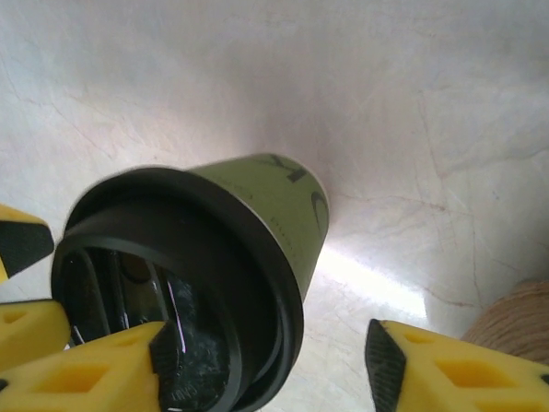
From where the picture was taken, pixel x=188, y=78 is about 20.7 cm away.
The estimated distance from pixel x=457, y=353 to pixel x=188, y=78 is 19.0 cm.
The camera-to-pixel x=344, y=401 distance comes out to 24.1 cm.
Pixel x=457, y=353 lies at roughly 7.2 cm from the camera.
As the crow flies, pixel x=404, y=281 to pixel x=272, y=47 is 14.4 cm.
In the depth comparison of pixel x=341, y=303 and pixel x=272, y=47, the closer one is pixel x=272, y=47.
